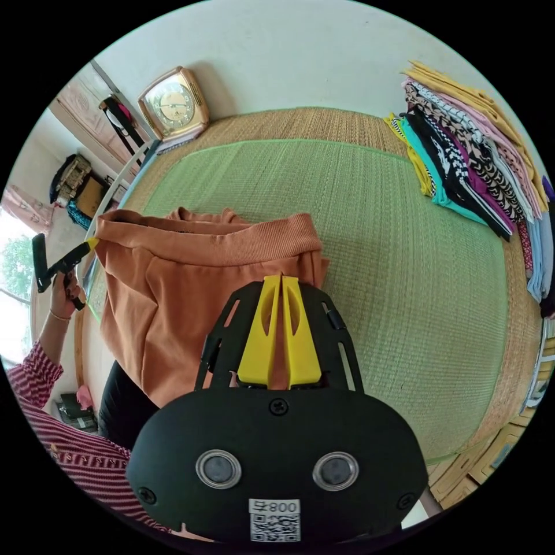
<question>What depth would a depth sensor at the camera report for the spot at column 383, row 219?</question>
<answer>I'd say 0.241 metres.</answer>
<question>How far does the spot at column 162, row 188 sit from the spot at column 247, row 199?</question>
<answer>I'd say 0.375 metres.</answer>
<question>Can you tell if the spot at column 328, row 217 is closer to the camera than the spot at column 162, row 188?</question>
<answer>yep</answer>
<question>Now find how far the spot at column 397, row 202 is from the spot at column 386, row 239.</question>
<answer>It's about 0.099 metres.</answer>
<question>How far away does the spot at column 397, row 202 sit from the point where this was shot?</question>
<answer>0.242 metres.</answer>
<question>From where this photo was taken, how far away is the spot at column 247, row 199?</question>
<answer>0.307 metres or so.</answer>
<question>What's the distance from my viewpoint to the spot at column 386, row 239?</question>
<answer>About 0.233 metres from the camera.</answer>
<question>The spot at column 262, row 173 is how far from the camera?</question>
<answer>Maybe 0.316 metres.</answer>
